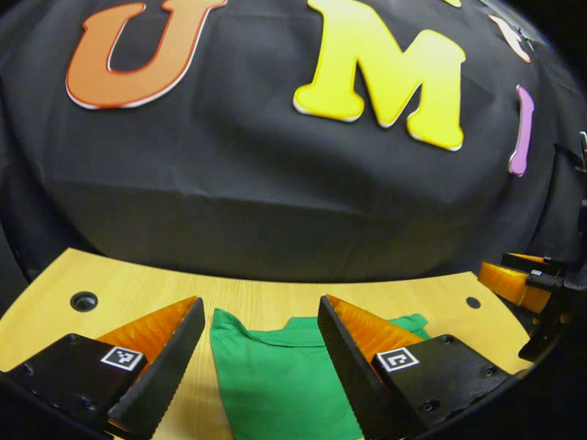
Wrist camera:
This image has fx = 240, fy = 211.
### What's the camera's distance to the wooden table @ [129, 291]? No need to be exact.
~310mm

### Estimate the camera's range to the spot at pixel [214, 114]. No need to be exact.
~295mm

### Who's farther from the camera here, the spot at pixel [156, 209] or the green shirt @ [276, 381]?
The spot at pixel [156, 209]

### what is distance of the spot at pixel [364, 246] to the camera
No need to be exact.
~437mm

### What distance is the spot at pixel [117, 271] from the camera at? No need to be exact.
~340mm

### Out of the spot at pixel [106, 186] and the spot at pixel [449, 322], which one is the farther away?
The spot at pixel [449, 322]

